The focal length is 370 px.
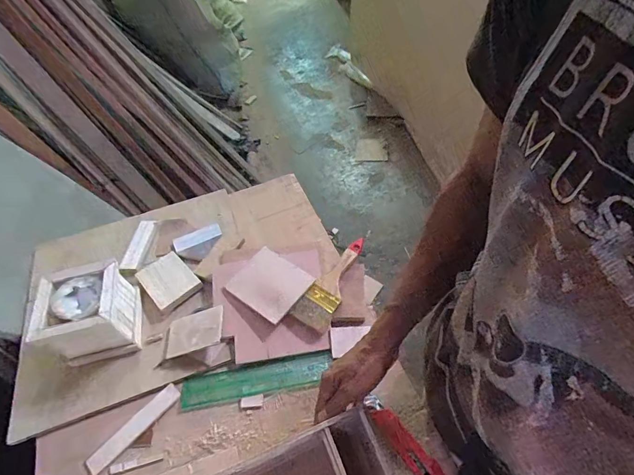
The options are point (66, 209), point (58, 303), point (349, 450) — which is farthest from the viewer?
point (66, 209)

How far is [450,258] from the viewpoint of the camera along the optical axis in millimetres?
416

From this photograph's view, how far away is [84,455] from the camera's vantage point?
1.769 ft

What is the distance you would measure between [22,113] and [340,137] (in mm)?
1473

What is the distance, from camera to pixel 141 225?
77.0 centimetres

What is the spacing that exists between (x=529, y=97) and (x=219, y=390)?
0.554 metres

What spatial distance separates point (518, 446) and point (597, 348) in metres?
0.105

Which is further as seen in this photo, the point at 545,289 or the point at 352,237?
the point at 352,237

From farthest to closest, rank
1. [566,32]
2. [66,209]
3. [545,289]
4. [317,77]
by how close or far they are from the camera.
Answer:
[317,77]
[66,209]
[545,289]
[566,32]

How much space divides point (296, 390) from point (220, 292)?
206 mm

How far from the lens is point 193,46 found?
2374mm

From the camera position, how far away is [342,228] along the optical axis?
5.820 ft

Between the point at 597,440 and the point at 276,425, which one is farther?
the point at 276,425

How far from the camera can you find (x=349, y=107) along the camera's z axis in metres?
2.355

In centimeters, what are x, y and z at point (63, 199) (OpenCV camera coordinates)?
(-62.2, -9.4, 95.7)

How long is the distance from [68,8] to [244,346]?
1330 mm

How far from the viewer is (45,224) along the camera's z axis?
3.074 ft

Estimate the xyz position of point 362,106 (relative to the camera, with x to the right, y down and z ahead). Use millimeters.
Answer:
(290, -830, 2333)

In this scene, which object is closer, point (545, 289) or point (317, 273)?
point (545, 289)

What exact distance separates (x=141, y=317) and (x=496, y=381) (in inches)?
22.26

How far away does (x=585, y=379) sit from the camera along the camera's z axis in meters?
0.227

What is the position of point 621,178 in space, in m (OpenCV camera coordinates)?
(0.146, -0.028, 0.170)

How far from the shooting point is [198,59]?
2.368m
